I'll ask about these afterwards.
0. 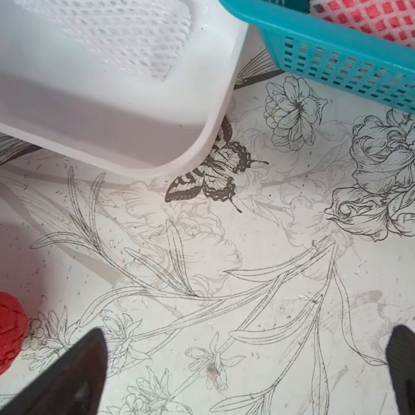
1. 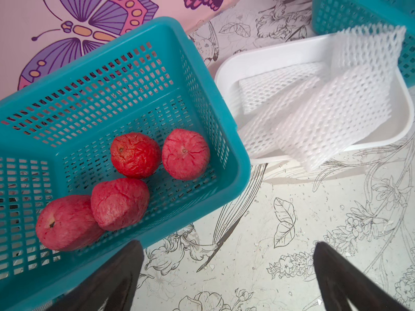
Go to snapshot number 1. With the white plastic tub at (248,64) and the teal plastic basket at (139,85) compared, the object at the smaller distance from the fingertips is the white plastic tub.
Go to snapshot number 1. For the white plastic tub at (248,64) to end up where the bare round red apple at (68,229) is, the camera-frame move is 23.7 centimeters left, 22.4 centimeters down and 5.1 centimeters back.
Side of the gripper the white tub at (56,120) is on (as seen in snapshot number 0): left
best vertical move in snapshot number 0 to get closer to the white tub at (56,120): up
